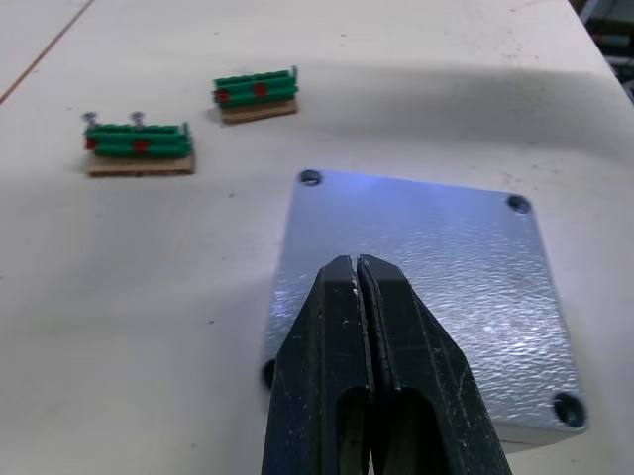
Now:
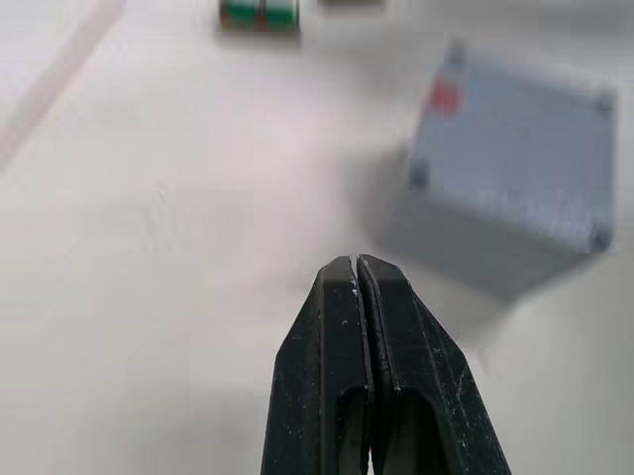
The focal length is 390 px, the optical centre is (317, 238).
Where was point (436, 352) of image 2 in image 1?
on the gripper
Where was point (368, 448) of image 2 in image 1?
on the gripper
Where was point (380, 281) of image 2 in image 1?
on the gripper
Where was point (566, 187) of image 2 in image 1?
[544, 393]
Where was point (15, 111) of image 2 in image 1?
out of view
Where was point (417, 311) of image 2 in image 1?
on the gripper
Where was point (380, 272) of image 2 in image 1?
on the gripper
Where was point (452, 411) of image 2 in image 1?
on the gripper
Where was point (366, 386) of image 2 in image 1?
on the gripper
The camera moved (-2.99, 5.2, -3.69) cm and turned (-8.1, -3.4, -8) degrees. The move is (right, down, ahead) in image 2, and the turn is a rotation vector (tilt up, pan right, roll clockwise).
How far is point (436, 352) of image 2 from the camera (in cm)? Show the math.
In image 1: it moves with the camera, so can't triangulate
Depth by eye ≈ 6.3 cm
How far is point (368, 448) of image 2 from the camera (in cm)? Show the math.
In image 1: it moves with the camera, so can't triangulate
Depth by eye ≈ 6.2 cm
